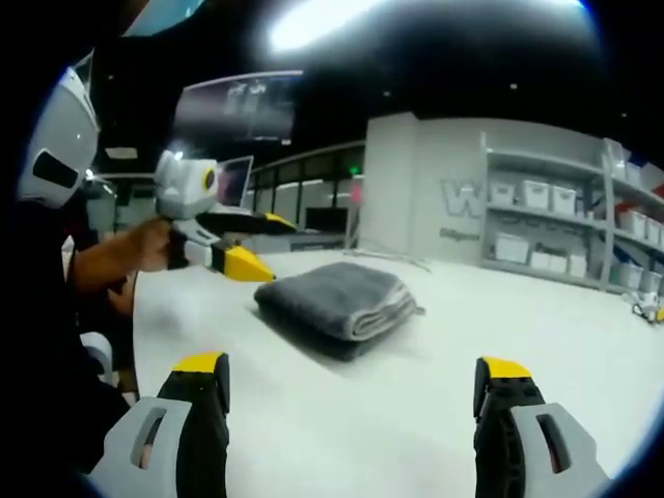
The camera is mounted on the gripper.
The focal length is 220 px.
Input: how far away is the point at (478, 200) from the point at (259, 112)
A. 540.3 centimetres
B. 256.6 centimetres
C. 2394.7 centimetres
D. 1137.5 centimetres
Output: B. 256.6 centimetres
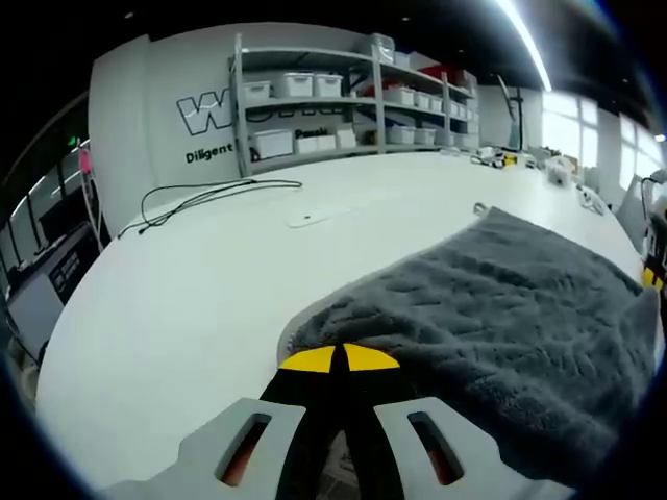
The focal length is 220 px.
Input: how far away is the point at (420, 318) from the point at (397, 309)
Output: 1.5 centimetres
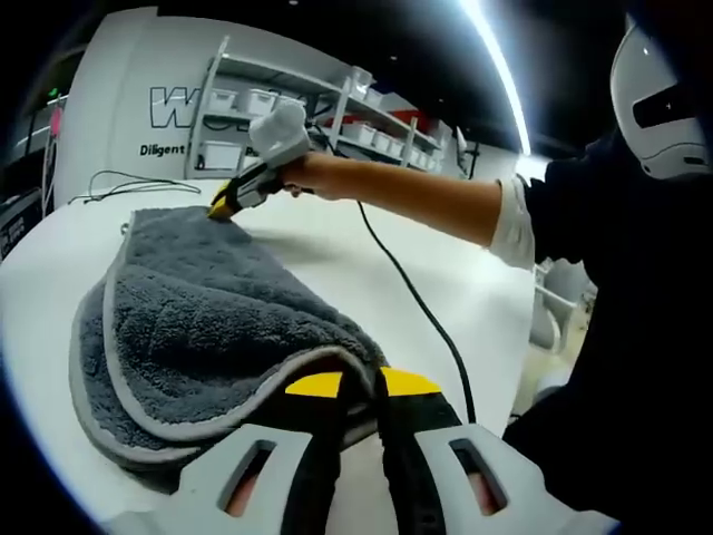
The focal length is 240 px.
Input: how far away is the point at (399, 351) from the point at (469, 108)
A. 872.2 centimetres
B. 288.5 centimetres
C. 501.6 centimetres
D. 165.9 centimetres
Output: C. 501.6 centimetres
